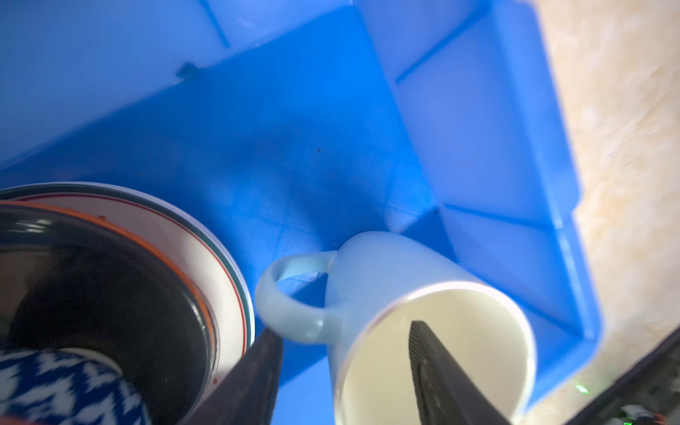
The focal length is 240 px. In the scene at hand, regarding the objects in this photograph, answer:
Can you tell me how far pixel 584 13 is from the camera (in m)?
0.211

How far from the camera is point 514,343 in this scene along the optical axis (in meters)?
0.112

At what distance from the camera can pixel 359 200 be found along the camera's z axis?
18.4cm

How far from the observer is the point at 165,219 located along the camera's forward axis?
0.136 m

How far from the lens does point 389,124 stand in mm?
181

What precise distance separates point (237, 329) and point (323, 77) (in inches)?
6.58

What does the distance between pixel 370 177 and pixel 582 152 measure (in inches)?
8.52

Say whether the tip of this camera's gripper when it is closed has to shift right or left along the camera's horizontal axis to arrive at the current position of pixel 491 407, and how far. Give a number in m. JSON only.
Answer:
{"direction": "right", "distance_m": 0.037}

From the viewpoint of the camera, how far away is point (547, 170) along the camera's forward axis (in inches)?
4.14

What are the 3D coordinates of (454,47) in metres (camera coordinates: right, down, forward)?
(0.049, -0.065, 0.105)

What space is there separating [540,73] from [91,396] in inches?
8.61

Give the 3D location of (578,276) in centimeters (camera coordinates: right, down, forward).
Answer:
(12.2, 3.5, 12.2)

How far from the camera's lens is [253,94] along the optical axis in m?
0.159

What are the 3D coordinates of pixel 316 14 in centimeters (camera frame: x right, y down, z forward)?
(-1.8, -11.9, 16.0)

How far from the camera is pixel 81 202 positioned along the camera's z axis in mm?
127

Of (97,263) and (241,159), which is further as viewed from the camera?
(241,159)

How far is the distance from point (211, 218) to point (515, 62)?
7.22 inches

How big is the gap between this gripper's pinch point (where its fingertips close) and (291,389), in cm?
14.0

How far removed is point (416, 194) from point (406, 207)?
13 millimetres

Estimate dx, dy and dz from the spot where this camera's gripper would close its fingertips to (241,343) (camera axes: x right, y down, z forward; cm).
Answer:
(-6.5, 3.3, 6.0)

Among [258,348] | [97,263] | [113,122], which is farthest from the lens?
[113,122]

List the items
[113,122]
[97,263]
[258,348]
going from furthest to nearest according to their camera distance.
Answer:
[113,122], [97,263], [258,348]

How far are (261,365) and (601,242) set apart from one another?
1.132ft

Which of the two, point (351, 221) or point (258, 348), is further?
point (351, 221)

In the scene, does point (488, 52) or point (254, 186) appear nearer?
point (488, 52)

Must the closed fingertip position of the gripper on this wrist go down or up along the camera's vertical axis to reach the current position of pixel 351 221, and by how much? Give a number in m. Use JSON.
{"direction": "up", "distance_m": 0.038}

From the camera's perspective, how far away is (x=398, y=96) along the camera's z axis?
174 mm
